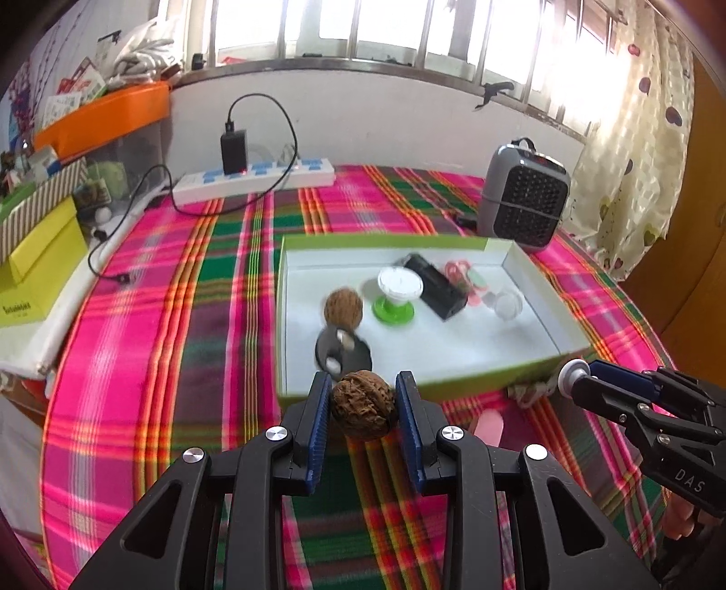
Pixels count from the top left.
### Depth reading at the spot at (411, 253)?
~24.5 cm

### Depth reading at the spot at (427, 451)?
~7.2 cm

### Depth reading at the spot at (406, 239)?
~24.7 cm

### Depth reading at the spot at (154, 267)?
~23.4 cm

### Depth reading at the spot at (302, 288)?
~23.2 cm

### Depth reading at the spot at (224, 445)?
~13.7 cm

### Based on this photo, what's the distance between the spot at (302, 288) and the spot at (423, 462)?
~18.6 cm

### Could you estimate how far the spot at (423, 462) is from the camera?
~7.0 cm

